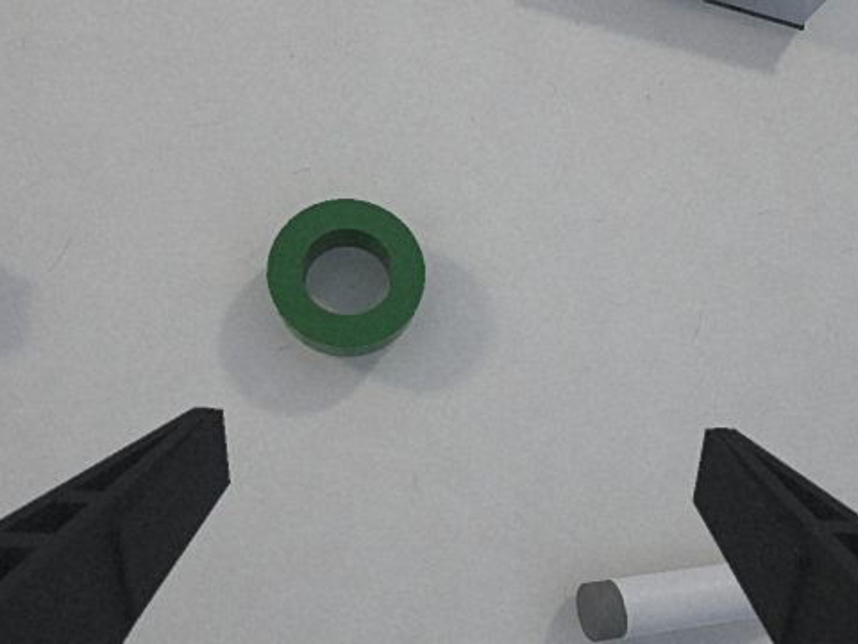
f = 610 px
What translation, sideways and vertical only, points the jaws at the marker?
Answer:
right: 6.6 centimetres / down: 10.0 centimetres
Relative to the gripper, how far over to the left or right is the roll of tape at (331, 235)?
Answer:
left: 5.0 centimetres
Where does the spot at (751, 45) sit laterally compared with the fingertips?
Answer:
right: 13.7 centimetres
